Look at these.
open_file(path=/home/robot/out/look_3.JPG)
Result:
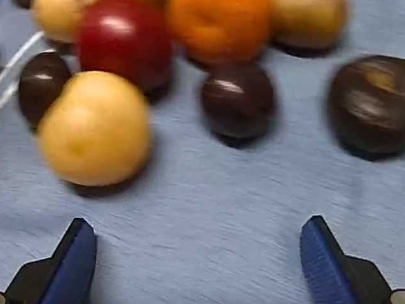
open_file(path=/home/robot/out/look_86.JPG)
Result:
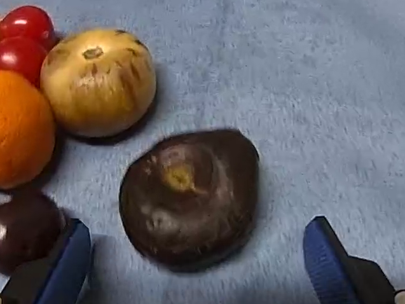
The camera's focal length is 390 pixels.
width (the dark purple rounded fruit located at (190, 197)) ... 42 millimetres
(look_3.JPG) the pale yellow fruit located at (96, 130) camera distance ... 117 millimetres
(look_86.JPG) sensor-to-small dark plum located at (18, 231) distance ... 107 millimetres
